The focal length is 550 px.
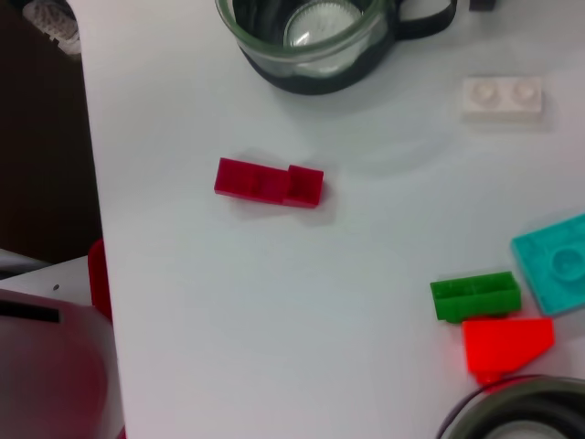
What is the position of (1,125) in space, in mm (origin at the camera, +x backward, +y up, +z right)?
(-857, 148, -455)

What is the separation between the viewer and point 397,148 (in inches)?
10.08

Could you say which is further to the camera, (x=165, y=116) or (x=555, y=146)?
(x=165, y=116)

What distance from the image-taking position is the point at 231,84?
285 millimetres

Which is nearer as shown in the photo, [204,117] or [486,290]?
[486,290]

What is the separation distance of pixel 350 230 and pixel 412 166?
0.133 feet

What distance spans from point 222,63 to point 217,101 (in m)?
0.021

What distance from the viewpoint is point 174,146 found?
0.934ft

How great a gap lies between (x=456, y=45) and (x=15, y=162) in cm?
82.9

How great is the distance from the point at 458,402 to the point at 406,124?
0.405 feet

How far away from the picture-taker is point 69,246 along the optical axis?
106.4 cm

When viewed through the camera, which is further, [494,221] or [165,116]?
[165,116]

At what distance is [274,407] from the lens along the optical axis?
0.795ft

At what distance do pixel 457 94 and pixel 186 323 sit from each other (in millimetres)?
164

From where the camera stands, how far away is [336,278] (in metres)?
0.249

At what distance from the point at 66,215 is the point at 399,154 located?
915 millimetres

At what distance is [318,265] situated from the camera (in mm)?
252

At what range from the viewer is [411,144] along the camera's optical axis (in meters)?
0.255

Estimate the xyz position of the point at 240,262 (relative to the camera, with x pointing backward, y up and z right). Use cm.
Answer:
(-26.2, -1.9, -2.7)

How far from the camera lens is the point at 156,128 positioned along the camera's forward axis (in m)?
0.290

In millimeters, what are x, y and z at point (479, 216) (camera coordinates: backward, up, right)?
(-240, 3, 78)
